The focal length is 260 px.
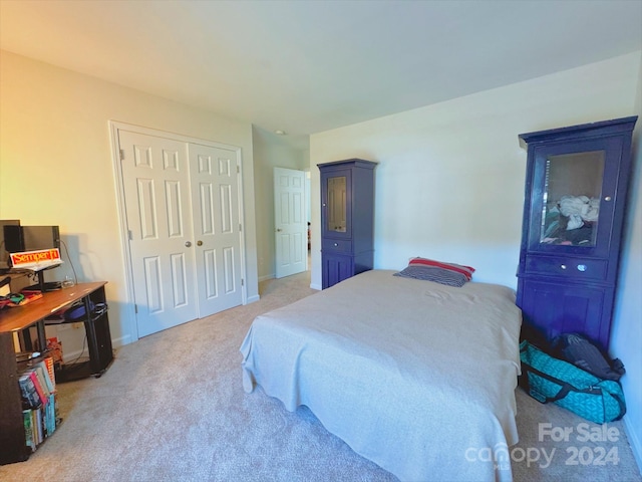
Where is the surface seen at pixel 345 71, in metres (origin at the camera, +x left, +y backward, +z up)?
(-0.20, -2.11, 1.37)

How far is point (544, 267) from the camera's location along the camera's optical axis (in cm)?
200

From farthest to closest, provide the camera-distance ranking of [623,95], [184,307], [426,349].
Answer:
[184,307] > [623,95] > [426,349]

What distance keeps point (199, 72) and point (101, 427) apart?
2.56 meters

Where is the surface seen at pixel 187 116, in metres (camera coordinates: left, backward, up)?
(1.43, -2.79, 1.33)

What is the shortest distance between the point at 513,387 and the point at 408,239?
6.83 feet

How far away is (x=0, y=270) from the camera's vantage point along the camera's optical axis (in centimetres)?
175

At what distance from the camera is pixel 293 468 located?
1.32 m

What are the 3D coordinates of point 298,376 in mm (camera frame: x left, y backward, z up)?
(135, -1561, -808)

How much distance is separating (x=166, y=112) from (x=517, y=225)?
11.9 ft

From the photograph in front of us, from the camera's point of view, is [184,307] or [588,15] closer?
[588,15]

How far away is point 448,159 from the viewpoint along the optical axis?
9.12 feet

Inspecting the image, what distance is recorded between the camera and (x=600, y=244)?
181cm

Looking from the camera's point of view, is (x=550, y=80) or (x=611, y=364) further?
(x=550, y=80)

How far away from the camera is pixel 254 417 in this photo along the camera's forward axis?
64.8 inches

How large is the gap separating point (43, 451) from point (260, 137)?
12.4 feet

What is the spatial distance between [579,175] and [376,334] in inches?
75.3

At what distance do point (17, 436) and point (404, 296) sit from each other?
2475 mm

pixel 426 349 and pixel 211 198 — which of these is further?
pixel 211 198

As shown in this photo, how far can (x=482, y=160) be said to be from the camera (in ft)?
8.49

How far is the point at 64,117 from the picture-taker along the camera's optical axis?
2100 mm

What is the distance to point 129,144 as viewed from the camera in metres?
2.43

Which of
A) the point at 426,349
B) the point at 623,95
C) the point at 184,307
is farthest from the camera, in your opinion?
the point at 184,307
